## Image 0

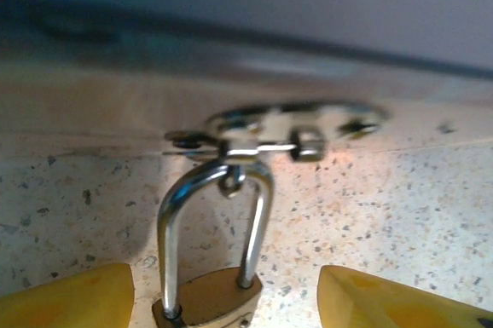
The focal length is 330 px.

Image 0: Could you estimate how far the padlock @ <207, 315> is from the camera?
9.3 centimetres

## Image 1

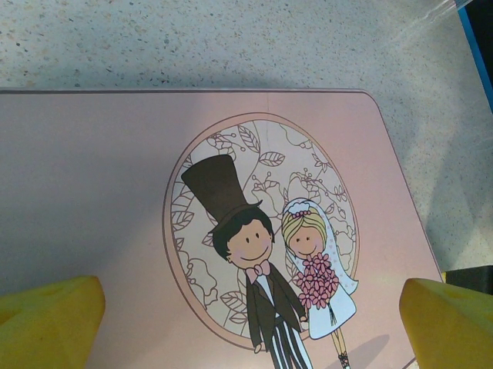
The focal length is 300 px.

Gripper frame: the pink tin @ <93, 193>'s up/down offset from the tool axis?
Up: 1.9 centimetres

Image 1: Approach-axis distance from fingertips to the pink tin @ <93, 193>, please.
3.0 centimetres

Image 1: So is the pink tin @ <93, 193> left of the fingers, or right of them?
Left

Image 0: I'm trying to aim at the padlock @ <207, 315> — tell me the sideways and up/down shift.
Left: 0.5 centimetres and down: 0.8 centimetres

